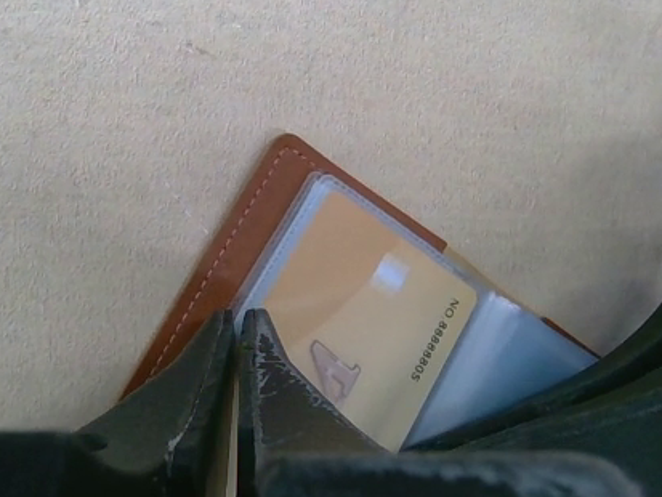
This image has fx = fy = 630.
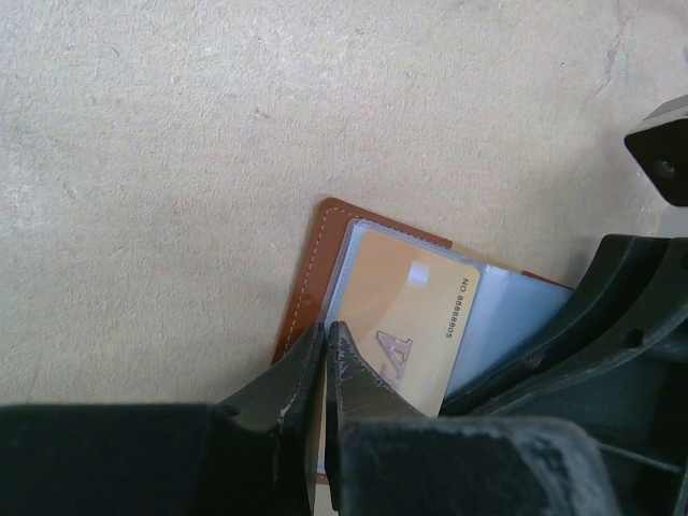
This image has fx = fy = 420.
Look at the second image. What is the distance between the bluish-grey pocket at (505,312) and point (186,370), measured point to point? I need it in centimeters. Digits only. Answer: 13
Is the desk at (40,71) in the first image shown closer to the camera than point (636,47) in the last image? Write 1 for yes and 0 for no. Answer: 1
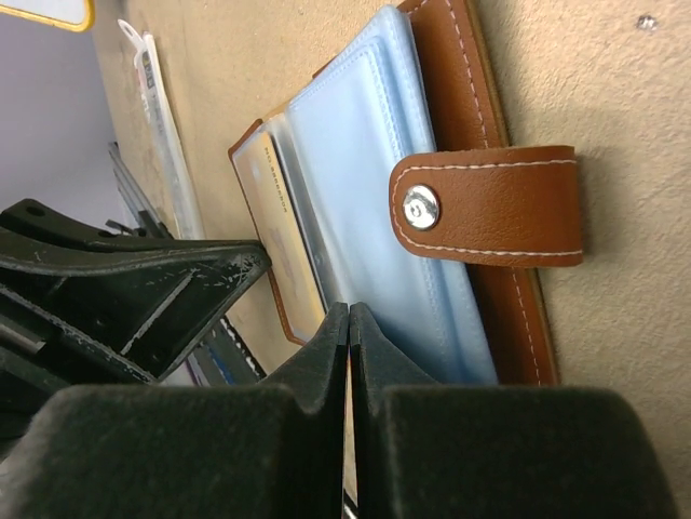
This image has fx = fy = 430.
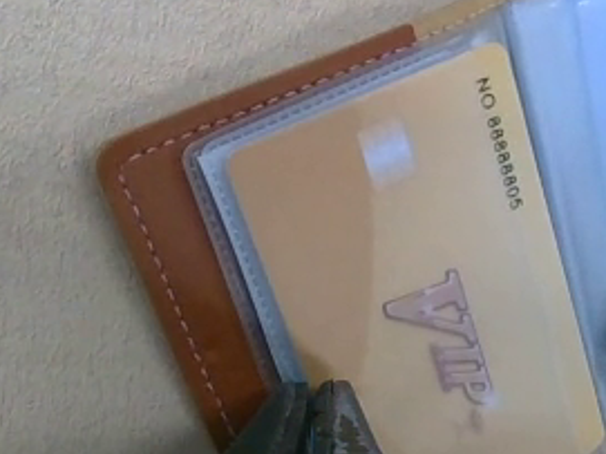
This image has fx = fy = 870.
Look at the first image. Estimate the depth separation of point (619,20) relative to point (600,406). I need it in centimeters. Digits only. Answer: 7
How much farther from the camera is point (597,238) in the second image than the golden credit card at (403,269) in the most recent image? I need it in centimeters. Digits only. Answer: 7
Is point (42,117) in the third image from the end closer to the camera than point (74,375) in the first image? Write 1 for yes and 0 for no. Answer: 1
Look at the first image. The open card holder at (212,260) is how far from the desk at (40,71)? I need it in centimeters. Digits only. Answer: 6
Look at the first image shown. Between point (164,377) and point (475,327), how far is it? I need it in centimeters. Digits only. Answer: 10
